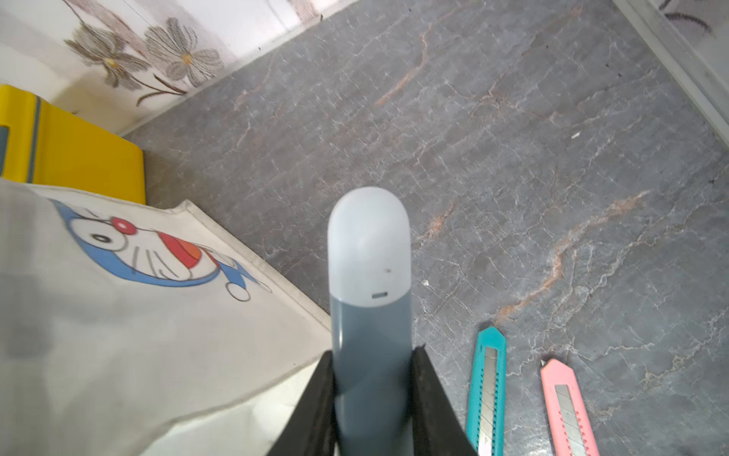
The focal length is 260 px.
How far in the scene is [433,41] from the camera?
332 millimetres

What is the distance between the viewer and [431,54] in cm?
32.7

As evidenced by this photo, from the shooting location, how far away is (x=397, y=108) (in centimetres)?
32.5

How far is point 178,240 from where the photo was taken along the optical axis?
22.7 cm

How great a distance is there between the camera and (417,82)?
0.324 meters

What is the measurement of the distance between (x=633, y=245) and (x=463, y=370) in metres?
0.181

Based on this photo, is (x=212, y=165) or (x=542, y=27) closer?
(x=542, y=27)

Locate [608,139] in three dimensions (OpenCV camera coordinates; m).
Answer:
(0.231, -0.074, 0.248)

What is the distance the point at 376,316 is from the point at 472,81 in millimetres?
314

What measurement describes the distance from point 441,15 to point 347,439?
0.419 meters

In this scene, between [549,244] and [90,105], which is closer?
[549,244]

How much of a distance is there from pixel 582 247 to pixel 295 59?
43.5cm

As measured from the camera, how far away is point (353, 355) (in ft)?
0.254

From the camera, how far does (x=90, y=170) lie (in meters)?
0.358

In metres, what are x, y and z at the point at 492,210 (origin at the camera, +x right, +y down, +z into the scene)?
(0.127, -0.011, 0.265)

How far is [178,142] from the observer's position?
0.435 meters

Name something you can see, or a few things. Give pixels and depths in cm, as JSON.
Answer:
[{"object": "pouch", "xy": [118, 335], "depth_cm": 13.3}, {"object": "art knife", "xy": [488, 388], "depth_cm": 22.9}]

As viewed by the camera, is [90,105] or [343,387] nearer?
[343,387]
